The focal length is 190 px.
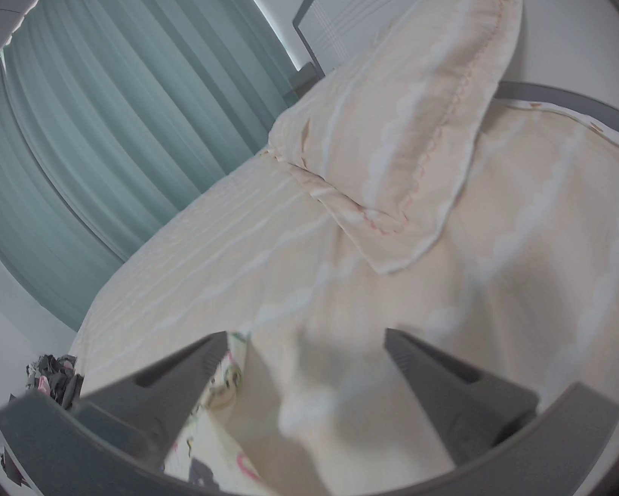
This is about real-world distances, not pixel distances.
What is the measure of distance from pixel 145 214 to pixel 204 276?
1248mm

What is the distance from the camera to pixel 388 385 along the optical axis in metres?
0.09

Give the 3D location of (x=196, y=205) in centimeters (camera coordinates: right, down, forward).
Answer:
(-46.5, -17.2, 71.9)

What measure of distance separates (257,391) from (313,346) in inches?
1.86

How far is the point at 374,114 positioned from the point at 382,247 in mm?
119

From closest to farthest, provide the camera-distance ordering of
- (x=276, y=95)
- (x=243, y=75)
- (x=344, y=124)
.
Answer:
(x=344, y=124)
(x=243, y=75)
(x=276, y=95)

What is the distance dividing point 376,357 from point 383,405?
0.084 feet

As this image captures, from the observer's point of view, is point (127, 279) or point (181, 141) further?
point (181, 141)

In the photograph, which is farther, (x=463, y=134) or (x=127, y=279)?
(x=127, y=279)

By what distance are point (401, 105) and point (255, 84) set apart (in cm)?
123.9

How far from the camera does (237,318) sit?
16.5cm

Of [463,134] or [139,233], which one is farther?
[139,233]

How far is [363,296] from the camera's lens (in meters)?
0.13

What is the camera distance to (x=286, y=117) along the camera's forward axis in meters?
0.48

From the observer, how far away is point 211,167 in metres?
1.06

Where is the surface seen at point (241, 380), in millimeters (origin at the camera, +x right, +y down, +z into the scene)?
(-46, 93, 118)

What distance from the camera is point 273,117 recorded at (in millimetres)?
1088

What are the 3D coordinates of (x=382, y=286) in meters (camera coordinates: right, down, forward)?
(0.049, 0.026, 0.125)

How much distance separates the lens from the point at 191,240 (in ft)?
1.34

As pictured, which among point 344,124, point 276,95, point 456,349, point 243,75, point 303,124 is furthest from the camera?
point 276,95

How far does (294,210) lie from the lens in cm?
24.6

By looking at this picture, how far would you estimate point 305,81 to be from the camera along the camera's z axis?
0.80m

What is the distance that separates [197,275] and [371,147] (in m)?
0.28
